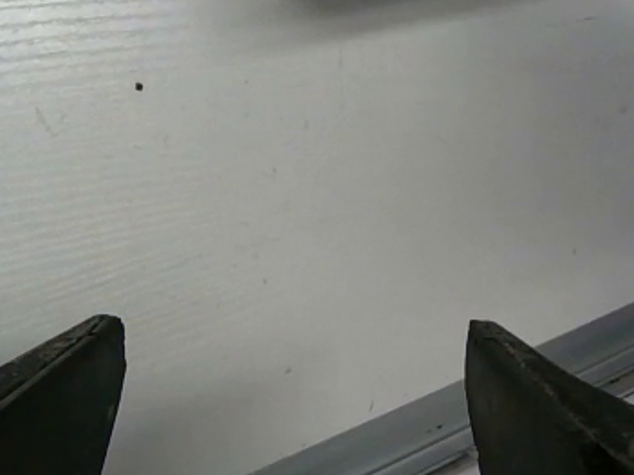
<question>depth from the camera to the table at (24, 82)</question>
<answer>Looks like 24.0 cm.</answer>
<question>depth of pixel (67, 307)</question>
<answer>Looks like 25.1 cm.</answer>
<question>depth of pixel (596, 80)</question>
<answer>Looks like 36.7 cm.</answer>
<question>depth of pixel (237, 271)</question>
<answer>Looks like 28.0 cm.</answer>
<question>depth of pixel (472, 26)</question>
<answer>Looks like 32.7 cm.</answer>
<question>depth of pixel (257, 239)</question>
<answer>Looks like 28.4 cm.</answer>
